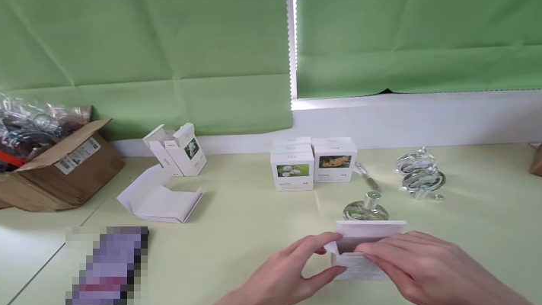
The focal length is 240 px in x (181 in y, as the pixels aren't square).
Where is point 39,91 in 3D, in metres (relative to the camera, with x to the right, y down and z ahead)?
(-0.500, -0.167, 0.593)

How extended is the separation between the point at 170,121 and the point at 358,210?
0.485 meters

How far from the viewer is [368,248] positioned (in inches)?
8.46

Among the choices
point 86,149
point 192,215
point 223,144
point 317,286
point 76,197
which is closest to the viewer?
point 317,286

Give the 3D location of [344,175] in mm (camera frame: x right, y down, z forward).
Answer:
(155, 63, 497)

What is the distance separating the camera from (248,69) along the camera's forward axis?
0.526 meters

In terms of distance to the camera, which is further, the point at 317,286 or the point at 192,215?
the point at 192,215

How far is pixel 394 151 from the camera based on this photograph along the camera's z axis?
1.868 feet

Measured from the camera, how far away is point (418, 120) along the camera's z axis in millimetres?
555

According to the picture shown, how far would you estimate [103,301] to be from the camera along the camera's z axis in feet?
0.953

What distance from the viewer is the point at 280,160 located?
17.45 inches

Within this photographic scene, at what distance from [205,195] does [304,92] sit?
1.264 feet

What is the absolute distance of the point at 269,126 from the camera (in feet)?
1.877

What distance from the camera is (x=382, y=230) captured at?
0.256 metres

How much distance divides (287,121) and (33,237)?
60.8 centimetres

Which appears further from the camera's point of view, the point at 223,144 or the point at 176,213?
the point at 223,144

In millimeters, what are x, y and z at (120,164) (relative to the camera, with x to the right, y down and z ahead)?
(-384, 43, 636)

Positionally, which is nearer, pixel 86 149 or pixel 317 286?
pixel 317 286

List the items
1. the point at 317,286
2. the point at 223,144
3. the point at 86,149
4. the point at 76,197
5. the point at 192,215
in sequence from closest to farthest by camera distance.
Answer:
the point at 317,286, the point at 192,215, the point at 76,197, the point at 86,149, the point at 223,144

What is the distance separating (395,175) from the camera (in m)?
0.512

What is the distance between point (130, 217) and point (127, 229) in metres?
0.077

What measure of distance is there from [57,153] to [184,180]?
0.223 m

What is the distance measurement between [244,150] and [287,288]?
1.572 ft
